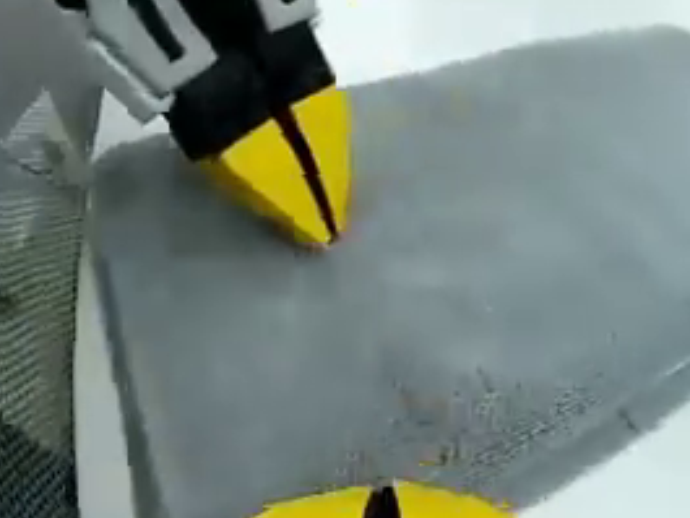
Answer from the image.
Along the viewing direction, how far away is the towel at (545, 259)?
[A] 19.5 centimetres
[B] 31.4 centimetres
[A] 19.5 centimetres
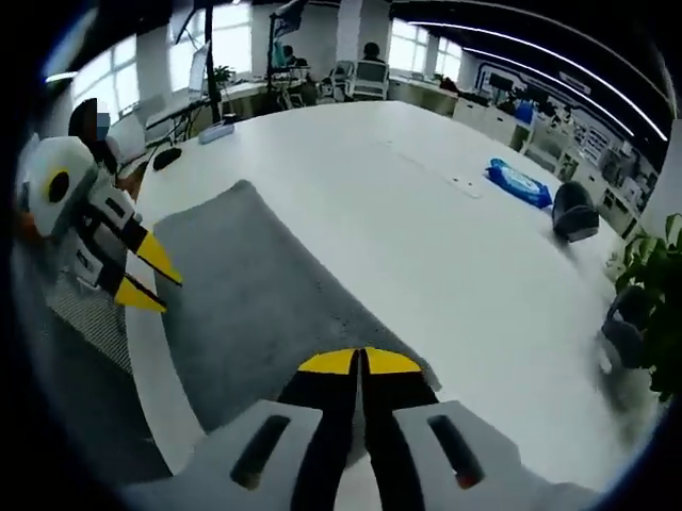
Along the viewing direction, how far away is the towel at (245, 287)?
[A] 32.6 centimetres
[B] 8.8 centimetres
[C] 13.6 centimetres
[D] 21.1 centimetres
[D] 21.1 centimetres
